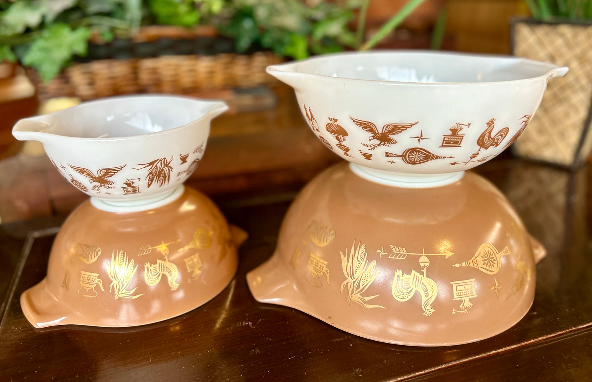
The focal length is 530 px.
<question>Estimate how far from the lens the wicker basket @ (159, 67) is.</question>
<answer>85cm.</answer>
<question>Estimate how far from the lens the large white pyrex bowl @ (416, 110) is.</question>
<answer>42cm.</answer>
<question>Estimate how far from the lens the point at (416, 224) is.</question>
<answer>49cm.</answer>
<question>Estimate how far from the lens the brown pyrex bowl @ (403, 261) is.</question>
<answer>48cm.</answer>
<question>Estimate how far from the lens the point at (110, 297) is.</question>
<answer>51cm.</answer>
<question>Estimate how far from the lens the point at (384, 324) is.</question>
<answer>49cm.</answer>
